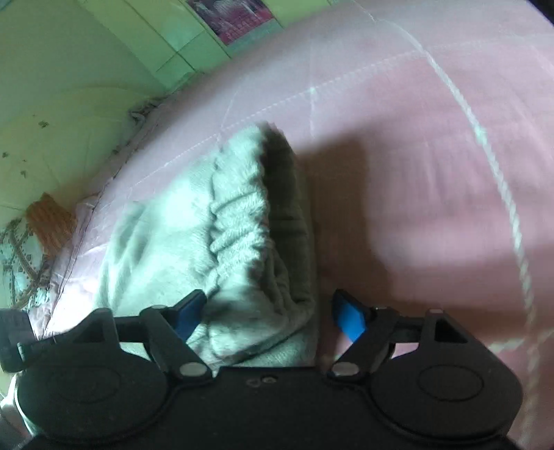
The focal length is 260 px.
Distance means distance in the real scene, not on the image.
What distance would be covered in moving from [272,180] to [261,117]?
0.24 meters

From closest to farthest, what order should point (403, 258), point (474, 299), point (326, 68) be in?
point (474, 299) < point (403, 258) < point (326, 68)

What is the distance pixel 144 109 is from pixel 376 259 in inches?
59.58

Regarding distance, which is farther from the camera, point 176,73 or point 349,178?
point 176,73

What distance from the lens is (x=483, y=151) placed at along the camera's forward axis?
0.475ft

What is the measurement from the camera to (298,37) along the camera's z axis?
1.946 feet

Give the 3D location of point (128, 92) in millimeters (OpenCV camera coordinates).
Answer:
(-1072, -1078, 1462)

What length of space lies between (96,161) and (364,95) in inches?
59.50

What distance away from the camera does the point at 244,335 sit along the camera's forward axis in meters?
0.12

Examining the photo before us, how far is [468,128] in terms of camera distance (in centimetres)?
16.0

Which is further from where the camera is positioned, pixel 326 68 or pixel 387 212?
pixel 326 68

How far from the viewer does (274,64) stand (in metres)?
0.51

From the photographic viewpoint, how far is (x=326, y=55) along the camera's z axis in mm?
389

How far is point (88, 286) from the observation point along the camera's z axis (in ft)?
1.53

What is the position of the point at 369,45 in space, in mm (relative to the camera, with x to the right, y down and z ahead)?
(164, -331, 330)

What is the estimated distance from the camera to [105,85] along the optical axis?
1289mm

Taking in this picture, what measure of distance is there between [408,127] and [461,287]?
15.5 centimetres

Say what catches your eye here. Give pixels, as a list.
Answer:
- bunched waistband [243, 221]
